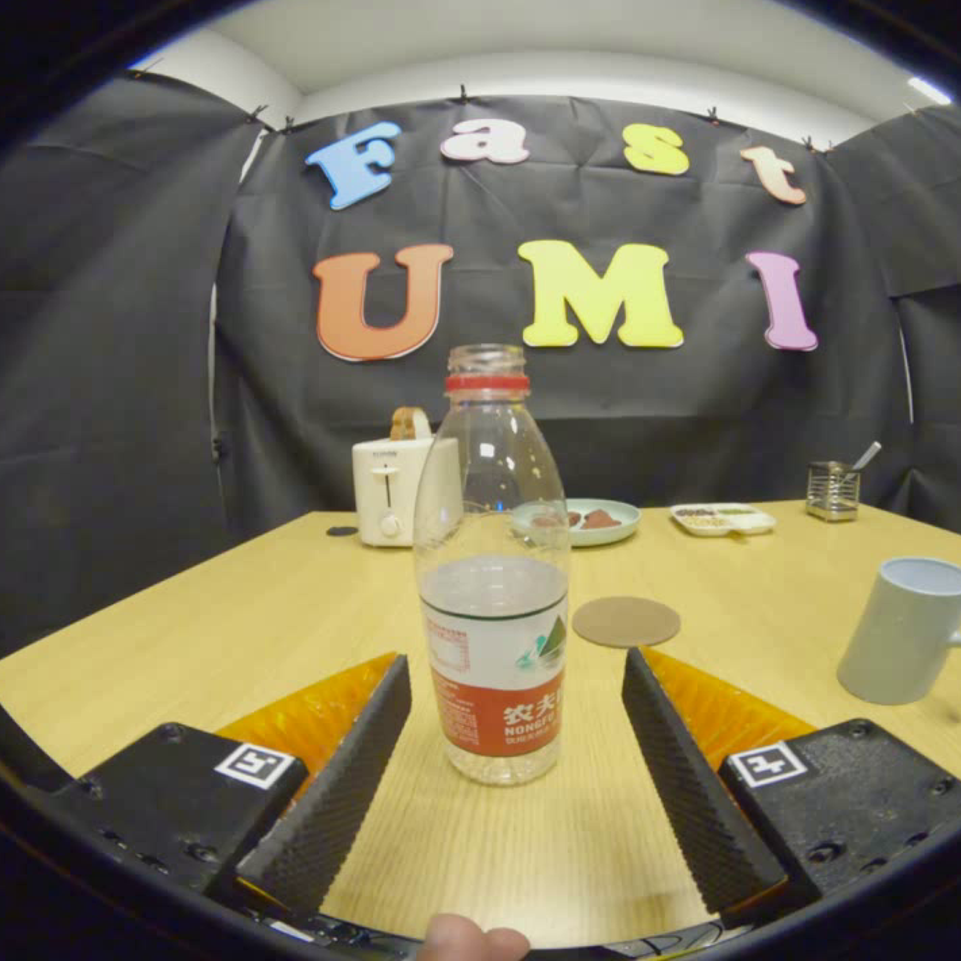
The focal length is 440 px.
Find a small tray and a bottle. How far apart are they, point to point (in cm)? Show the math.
Small tray: at (722, 516), depth ≈ 68.1 cm
Bottle: at (487, 503), depth ≈ 15.5 cm
Difference in the image plane ≈ 35.9 cm
Depth difference = 68.1 - 15.5 = 52.6 cm
Straight-line distance = √(difference in the image plane² + depth difference²) = √(35.9² + 52.6²) = 63.7 cm
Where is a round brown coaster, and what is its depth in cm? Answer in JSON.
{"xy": [619, 621], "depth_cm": 38.4}
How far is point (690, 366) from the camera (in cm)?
85.6
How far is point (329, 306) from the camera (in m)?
0.834
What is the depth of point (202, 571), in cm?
50.3
